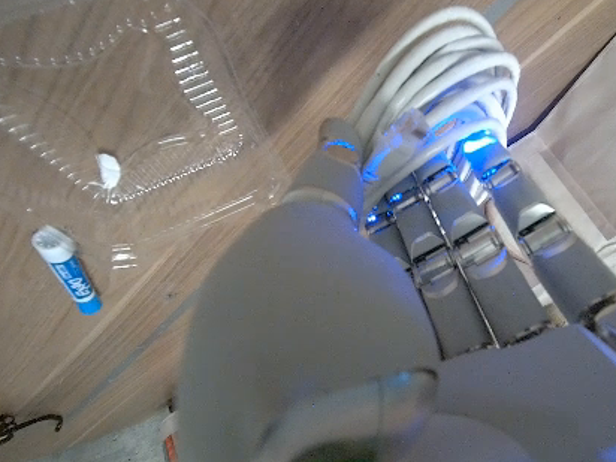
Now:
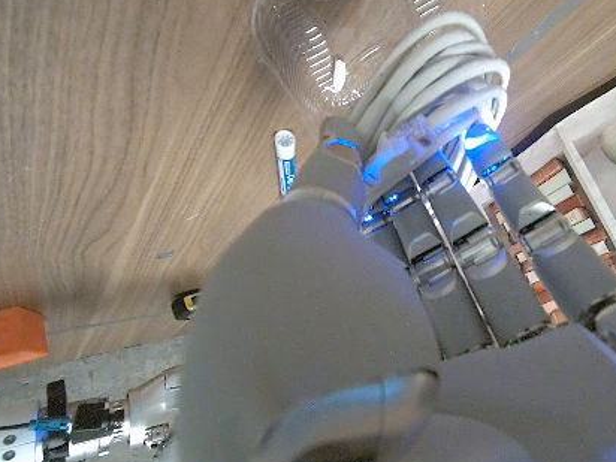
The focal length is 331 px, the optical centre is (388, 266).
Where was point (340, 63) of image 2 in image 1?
[110, 157]
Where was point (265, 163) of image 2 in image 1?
[31, 267]
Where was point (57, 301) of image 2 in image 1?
out of view
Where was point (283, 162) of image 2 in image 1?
[55, 266]
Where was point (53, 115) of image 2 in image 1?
out of view
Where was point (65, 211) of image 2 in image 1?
out of view
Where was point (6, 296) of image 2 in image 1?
out of view
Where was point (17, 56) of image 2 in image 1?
out of view
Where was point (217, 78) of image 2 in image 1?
out of view
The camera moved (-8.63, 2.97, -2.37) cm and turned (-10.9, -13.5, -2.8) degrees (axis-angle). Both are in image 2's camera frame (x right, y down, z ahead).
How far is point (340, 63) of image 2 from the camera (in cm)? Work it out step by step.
In image 1: (110, 157)
Lens distortion: small, but non-square pixels can throw off triangulation
Depth ≈ 26.1 cm
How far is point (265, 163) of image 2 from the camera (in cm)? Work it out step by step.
In image 1: (31, 267)
Lens distortion: small, but non-square pixels can throw off triangulation
Depth ≈ 34.3 cm
